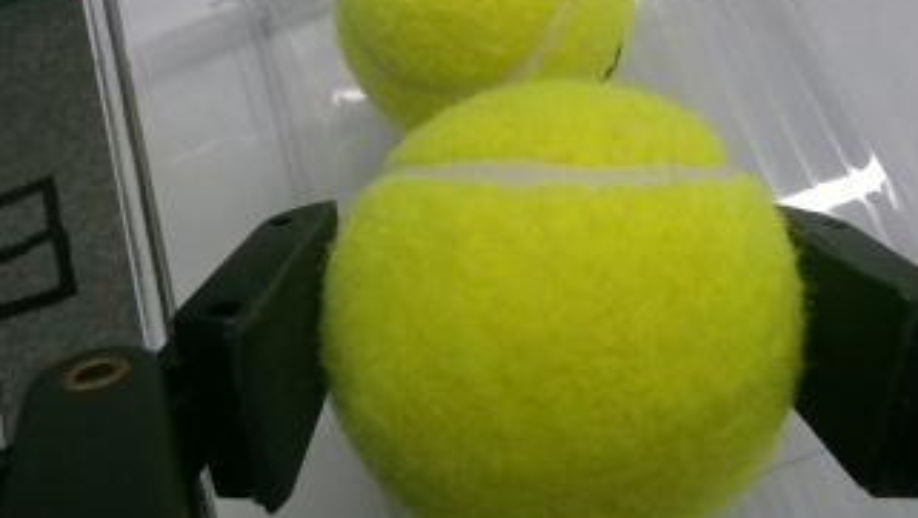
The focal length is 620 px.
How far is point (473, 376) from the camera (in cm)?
7.5
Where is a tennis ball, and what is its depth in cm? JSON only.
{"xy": [561, 330], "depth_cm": 7.3}
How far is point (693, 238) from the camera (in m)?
0.077
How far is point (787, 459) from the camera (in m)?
0.147
